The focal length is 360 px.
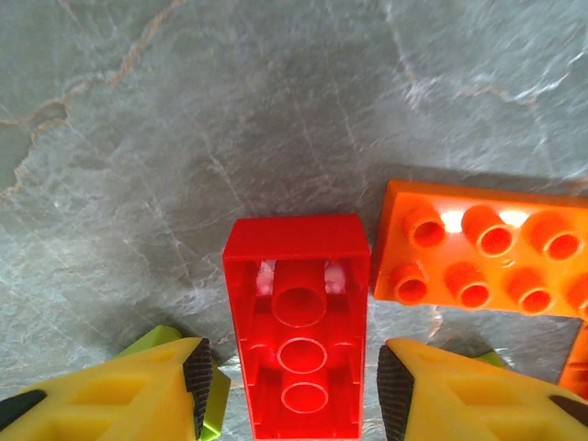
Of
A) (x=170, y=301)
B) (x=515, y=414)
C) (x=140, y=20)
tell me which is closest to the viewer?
(x=515, y=414)

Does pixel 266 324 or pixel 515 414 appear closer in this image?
pixel 515 414

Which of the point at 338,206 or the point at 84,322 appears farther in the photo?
the point at 84,322

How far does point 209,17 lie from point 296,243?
0.052m

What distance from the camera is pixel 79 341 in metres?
0.121

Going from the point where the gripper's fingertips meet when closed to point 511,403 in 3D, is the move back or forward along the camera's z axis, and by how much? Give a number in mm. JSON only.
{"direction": "back", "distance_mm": 31}

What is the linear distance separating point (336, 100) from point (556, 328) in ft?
0.326

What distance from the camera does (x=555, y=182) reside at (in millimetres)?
91

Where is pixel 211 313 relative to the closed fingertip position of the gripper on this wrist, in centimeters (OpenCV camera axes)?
(-2.6, -0.6, 2.0)

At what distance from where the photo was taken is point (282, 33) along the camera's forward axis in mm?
78

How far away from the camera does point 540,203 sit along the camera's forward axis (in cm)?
8.6

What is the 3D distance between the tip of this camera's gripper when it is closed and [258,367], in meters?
0.011

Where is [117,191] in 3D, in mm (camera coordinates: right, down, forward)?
(-46, -8, 96)

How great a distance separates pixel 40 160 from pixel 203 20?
0.056 metres

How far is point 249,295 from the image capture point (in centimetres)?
8.9

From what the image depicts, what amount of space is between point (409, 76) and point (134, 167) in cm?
7.1

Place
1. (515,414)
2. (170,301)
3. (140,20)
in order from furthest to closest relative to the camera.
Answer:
(170,301)
(140,20)
(515,414)

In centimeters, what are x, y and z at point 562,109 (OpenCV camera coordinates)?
(6.4, -2.6, 8.3)

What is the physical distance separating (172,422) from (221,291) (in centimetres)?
4.7

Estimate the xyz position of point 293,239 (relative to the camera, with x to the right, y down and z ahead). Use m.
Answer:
(0.001, 0.004, 0.082)

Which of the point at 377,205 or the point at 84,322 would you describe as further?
the point at 84,322

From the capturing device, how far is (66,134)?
3.53 inches

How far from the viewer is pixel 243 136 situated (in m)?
0.088

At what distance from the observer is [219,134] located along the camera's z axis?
0.089 meters

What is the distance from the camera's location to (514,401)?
0.062 metres

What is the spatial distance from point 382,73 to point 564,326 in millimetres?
98

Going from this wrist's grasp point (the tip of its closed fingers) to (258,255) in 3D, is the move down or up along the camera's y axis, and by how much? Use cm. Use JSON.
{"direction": "up", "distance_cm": 2.7}
